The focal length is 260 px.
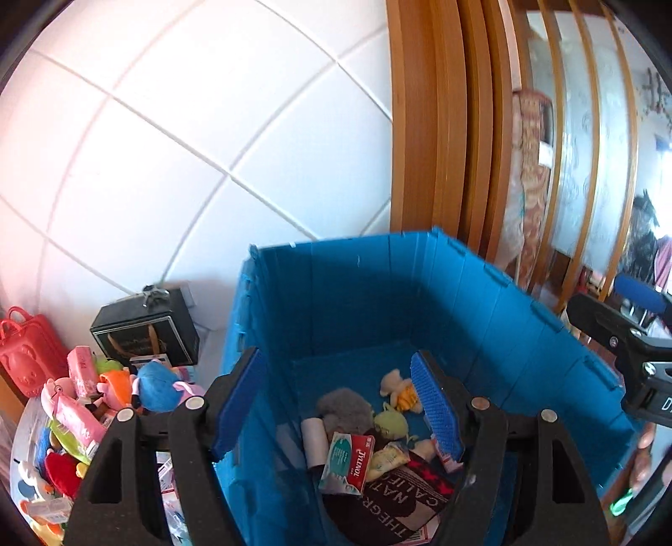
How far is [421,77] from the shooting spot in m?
0.487

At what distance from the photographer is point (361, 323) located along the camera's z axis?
23.72 inches

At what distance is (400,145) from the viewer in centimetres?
58.6

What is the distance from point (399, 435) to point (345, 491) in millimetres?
146

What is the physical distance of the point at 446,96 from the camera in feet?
1.668

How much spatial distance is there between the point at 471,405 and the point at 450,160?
27.85 inches

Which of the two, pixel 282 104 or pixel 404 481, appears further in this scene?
pixel 282 104

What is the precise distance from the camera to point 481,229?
2.550 ft

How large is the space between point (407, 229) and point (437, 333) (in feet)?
1.023

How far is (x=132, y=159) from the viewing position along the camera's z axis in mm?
416

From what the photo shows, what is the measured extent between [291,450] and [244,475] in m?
0.190

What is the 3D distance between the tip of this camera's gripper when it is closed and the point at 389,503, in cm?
32.2

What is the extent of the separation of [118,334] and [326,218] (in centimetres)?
64.6

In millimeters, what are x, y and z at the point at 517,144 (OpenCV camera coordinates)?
(724, -558, 724)

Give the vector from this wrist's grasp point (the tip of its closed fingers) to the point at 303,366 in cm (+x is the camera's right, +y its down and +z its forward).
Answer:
(-7.6, 16.0, 46.2)

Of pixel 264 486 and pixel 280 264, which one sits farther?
pixel 280 264

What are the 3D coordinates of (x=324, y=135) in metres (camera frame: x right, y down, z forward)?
(-0.028, -0.387, 0.590)

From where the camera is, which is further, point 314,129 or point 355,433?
point 314,129

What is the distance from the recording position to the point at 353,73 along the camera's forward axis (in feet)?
1.720

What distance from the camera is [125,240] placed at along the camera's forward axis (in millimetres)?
491

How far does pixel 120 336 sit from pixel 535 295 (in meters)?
1.757

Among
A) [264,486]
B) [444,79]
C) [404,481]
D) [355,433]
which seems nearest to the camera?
[264,486]

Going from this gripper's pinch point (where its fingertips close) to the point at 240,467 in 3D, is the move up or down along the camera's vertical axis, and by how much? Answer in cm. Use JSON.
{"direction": "down", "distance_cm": 9.0}

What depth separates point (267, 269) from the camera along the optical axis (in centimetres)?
49.9

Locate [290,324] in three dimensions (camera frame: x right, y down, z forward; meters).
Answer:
(-0.100, 0.090, 0.564)

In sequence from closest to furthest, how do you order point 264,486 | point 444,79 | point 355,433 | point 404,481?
point 264,486 < point 404,481 < point 355,433 < point 444,79

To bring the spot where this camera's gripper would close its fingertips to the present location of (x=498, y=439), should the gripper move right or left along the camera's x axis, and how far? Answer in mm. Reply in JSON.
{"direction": "right", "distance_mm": 49}
